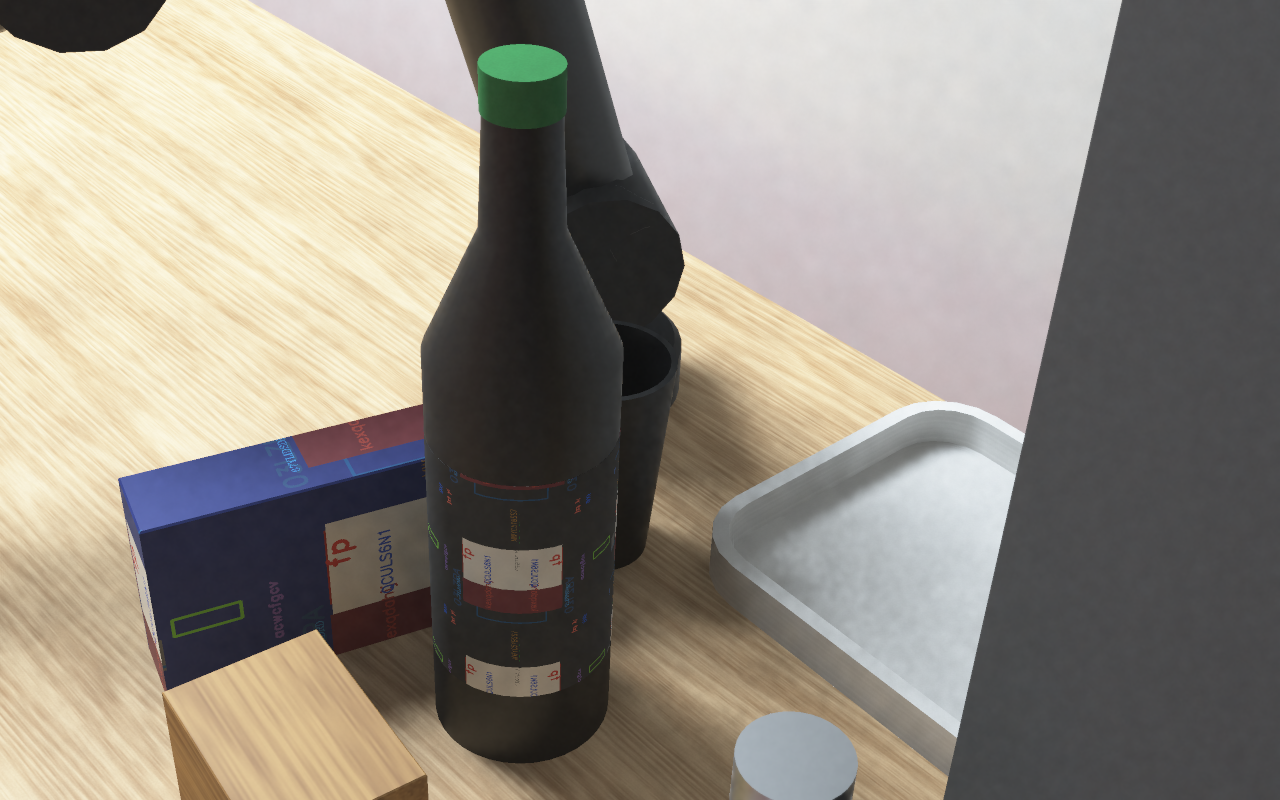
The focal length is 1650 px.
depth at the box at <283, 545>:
69.4 cm
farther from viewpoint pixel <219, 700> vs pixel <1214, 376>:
pixel <219, 700>
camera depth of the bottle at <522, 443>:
59.7 cm
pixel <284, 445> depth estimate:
70.7 cm
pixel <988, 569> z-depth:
80.5 cm
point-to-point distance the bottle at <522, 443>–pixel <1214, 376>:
33.9 cm
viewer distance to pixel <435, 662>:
69.8 cm
